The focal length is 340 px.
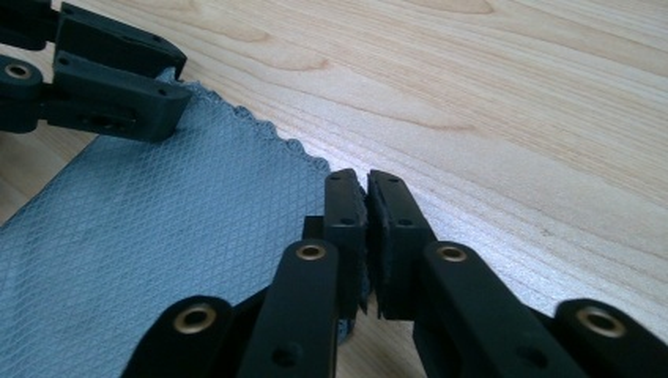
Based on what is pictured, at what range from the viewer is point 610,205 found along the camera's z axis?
108 mm

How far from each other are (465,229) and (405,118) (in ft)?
0.154

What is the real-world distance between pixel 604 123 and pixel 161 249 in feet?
0.508

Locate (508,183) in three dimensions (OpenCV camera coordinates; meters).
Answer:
(0.059, -0.002, 0.115)

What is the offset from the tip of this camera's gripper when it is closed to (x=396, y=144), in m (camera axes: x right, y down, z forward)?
(0.014, -0.025, 0.013)

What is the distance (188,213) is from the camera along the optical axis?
107mm

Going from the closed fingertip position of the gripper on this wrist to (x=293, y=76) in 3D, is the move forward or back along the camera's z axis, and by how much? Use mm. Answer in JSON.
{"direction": "forward", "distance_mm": 32}

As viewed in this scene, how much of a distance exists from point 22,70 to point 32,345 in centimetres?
8.1

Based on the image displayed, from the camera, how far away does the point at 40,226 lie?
105mm

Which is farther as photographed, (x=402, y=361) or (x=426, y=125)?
(x=426, y=125)

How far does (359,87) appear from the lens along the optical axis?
0.453 ft

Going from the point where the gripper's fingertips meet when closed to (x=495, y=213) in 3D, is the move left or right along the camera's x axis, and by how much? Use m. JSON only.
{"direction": "right", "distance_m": 0.044}

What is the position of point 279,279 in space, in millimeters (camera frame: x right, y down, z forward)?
(-10, 16, 62)

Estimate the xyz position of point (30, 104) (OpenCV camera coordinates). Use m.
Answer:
(-0.086, -0.024, 0.097)

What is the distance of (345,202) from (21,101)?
0.094 meters

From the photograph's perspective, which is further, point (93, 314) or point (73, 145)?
point (73, 145)

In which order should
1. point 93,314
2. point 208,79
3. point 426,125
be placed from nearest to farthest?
point 93,314 → point 426,125 → point 208,79

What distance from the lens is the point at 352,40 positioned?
0.150 m

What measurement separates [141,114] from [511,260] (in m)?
0.130

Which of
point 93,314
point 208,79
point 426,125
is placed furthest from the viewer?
point 208,79

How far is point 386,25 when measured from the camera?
0.496 feet

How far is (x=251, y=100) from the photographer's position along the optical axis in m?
0.141

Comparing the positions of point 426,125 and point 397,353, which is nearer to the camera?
point 397,353

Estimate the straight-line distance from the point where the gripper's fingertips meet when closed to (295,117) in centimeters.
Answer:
4.9

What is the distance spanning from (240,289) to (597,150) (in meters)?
0.126

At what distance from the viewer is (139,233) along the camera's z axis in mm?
105

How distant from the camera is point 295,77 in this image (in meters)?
0.144
